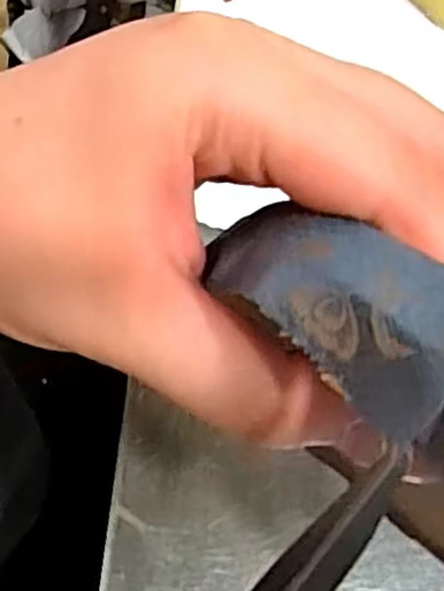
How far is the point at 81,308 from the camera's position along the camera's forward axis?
156mm

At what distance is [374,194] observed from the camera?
0.14m

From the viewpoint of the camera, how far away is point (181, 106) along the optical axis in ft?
0.46

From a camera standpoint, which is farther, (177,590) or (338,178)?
(177,590)

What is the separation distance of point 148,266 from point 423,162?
55 millimetres

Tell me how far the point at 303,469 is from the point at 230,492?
1.12 inches

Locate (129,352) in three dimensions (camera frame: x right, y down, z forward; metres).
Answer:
(-0.018, 0.011, 0.158)

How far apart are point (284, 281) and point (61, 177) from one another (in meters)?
0.05

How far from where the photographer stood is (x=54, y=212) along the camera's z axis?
0.15 metres

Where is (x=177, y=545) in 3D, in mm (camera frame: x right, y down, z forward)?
(-17, 90, 308)

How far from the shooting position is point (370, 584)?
1.025 feet

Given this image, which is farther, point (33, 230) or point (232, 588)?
point (232, 588)

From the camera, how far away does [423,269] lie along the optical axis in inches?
5.23

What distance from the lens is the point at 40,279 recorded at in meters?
0.15

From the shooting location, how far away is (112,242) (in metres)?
0.15

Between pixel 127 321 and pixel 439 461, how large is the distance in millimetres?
62

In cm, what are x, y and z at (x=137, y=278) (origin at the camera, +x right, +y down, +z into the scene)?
(-1.6, -0.3, 15.2)

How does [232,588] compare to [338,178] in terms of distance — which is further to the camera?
[232,588]

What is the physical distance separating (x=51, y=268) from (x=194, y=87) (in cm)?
4.5

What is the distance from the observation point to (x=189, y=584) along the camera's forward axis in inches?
11.98
